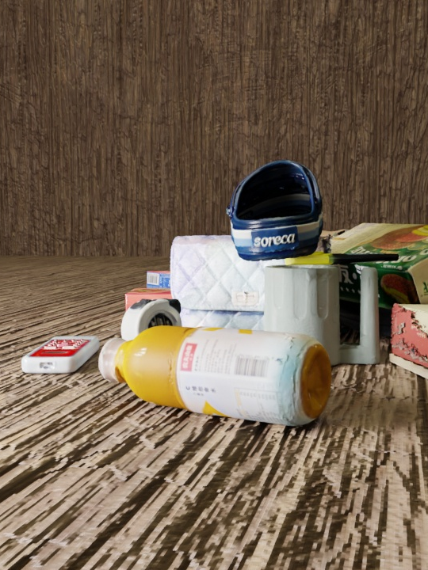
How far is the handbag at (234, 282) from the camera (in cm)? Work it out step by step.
Edge pixels: (169, 264), (285, 264)
Actual span ≈ 14.2 cm
Span in pixels = 285 - 169 = 116 px
Focal length ≈ 730 px
Distance = focal length · actual span / span in pixels = 730 · 14.2 / 116 = 89.4 cm
